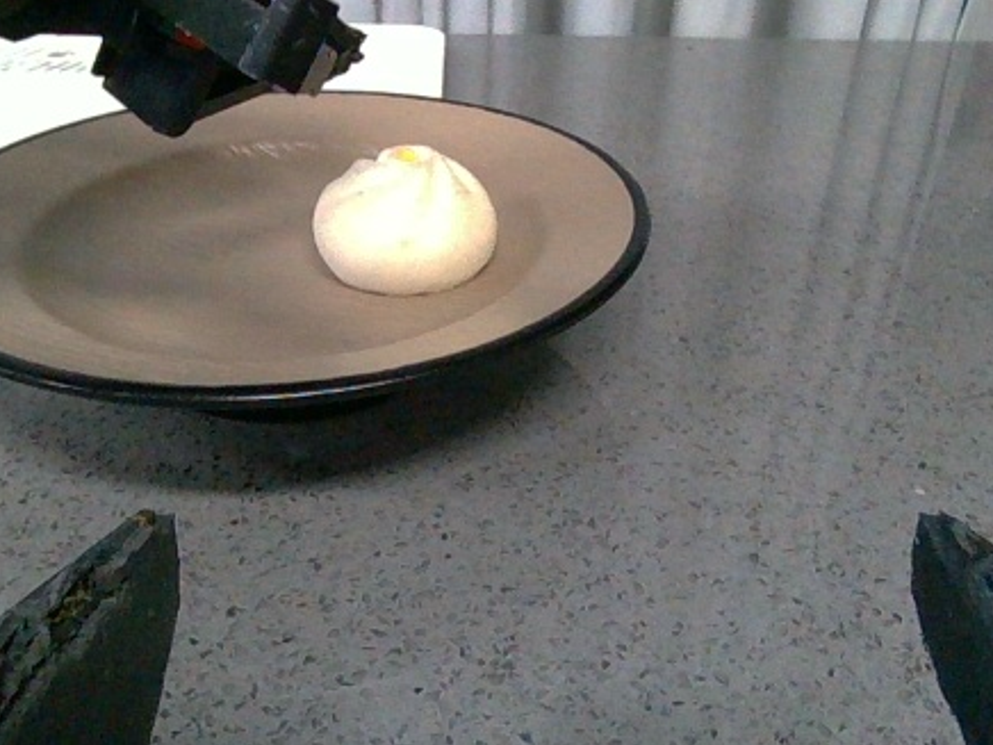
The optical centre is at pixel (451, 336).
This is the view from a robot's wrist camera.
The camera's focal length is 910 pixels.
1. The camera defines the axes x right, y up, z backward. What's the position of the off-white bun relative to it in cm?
(-1.4, 3.4, -26.7)
